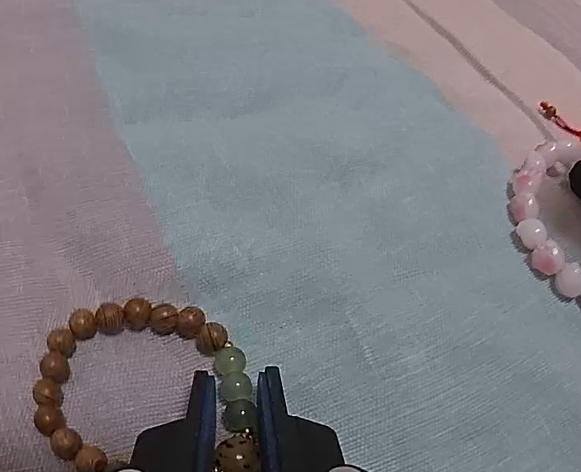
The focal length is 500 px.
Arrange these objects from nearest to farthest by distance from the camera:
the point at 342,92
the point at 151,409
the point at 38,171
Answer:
1. the point at 151,409
2. the point at 38,171
3. the point at 342,92

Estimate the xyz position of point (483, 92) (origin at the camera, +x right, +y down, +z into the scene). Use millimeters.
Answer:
(101, -75, 240)

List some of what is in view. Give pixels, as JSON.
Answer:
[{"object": "brown wooden bead bracelet", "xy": [109, 370]}]

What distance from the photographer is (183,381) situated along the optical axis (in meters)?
0.128

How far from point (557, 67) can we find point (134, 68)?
261 mm

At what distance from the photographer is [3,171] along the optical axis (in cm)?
16.0

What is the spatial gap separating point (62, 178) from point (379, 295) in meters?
0.115

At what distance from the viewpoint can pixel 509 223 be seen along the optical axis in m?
0.184

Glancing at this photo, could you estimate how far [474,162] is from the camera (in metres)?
0.202

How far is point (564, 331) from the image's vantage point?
0.159m

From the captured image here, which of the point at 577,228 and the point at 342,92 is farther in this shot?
the point at 342,92

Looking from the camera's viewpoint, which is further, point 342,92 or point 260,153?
point 342,92

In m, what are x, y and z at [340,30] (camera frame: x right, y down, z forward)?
(0.029, -0.111, 0.254)

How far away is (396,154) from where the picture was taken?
19.7cm

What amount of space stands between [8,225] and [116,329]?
0.184 feet

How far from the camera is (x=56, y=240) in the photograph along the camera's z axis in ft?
0.482

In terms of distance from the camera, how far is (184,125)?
0.615 feet

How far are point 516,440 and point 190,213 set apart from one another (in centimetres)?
12.8
